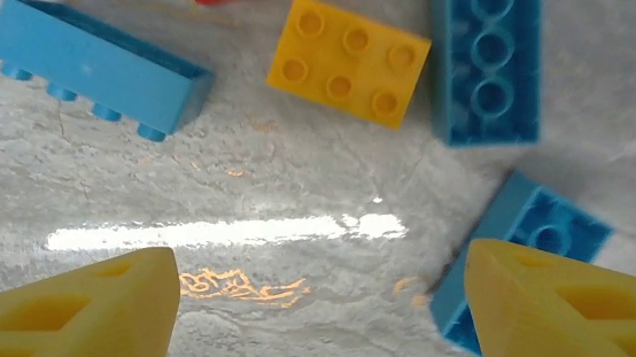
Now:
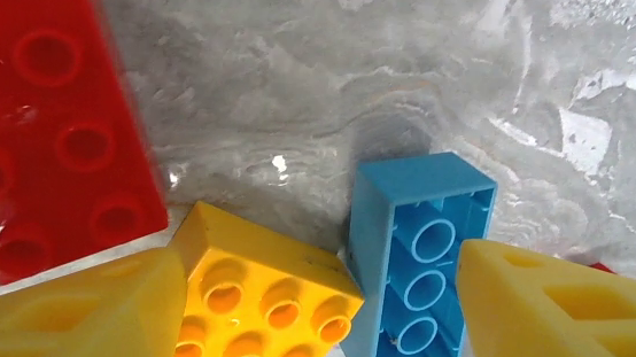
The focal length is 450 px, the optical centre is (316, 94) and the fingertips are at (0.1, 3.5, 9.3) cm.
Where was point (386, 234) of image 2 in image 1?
out of view
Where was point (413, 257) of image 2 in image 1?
[474, 15]
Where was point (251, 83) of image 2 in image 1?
out of view
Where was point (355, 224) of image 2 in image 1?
[432, 13]
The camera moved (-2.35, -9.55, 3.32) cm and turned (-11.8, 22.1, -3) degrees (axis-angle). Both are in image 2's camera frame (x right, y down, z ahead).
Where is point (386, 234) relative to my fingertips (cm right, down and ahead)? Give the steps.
Same point in image 1: out of view, so can't triangulate
Depth by eye ≈ 10.7 cm
Right of the camera = (x - centre x) · depth / focal length = (386 - 316) · 10.7 / 450 = 1.7 cm
Down from the camera = (y - centre y) · depth / focal length = (234 - 94) · 10.7 / 450 = 3.3 cm
Offset = (right, down, depth) - fingertips = (1.7, 3.3, 10.7) - (0.1, 3.5, 9.3) = (1.6, -0.2, 1.4) cm
Between the fingers? maybe
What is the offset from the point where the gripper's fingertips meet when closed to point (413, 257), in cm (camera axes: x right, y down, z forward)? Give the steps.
Same point in image 1: (474, 15)
Lens distortion: small
With the camera's turn undone = (474, 15) rotated by (11.8, -22.1, 3) degrees = (304, -75)
Shift in y = -75 - 257 = -332 px
Pixels from centre = -75 - 94 = -169 px
Depth = (focal length · move down - pixels from centre · move ahead) / shift = (450 · (-9.55) - (-169) · 3.32) / (-332) = (-4297.5 - (-561.08)) / (-332) = -3736.42 / (-332) = 11.3 cm
Right of the camera = (x - centre x) · depth / focal length = (413 - 316) · 11.3 / 450 = 2.4 cm
Down from the camera = (y - centre y) · depth / focal length = (257 - 94) · 11.3 / 450 = 4.1 cm
Offset = (right, down, depth) - fingertips = (2.4, 4.1, 11.3) - (0.1, 3.5, 9.3) = (2.3, 0.6, 2.0) cm
Between the fingers? no
